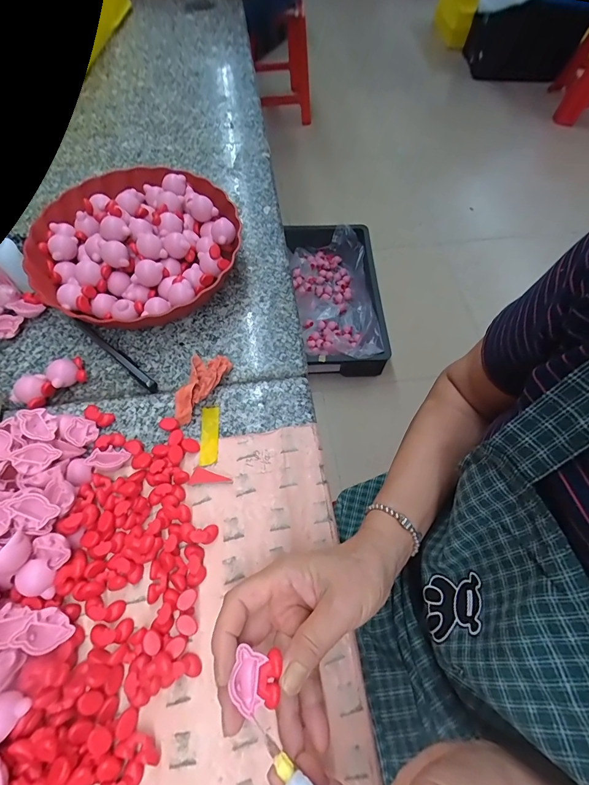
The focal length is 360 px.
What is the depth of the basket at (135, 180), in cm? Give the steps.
Opposite edges: (23, 247), (240, 247)
Physical size ≈ 26.4 cm
Size in the image = 240 - 23 = 217 px
Distance = focal length × physical size / size in the image = 360 × 26.4 / 217 = 43.8 cm
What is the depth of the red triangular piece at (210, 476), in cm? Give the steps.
Opposite edges: (188, 482), (232, 479)
Physical size ≈ 4.1 cm
Size in the image = √((232 - 188)² + (482 - 479)²) = 44 px
Distance = focal length × physical size / size in the image = 360 × 4.1 / 44 = 33.5 cm
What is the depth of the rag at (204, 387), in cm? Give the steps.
Opposite edges: (225, 356), (175, 420)
Physical size ≈ 8.4 cm
Size in the image = √((225 - 175)² + (420 - 356)²) = 81 px
Distance = focal length × physical size / size in the image = 360 × 8.4 / 81 = 37.3 cm
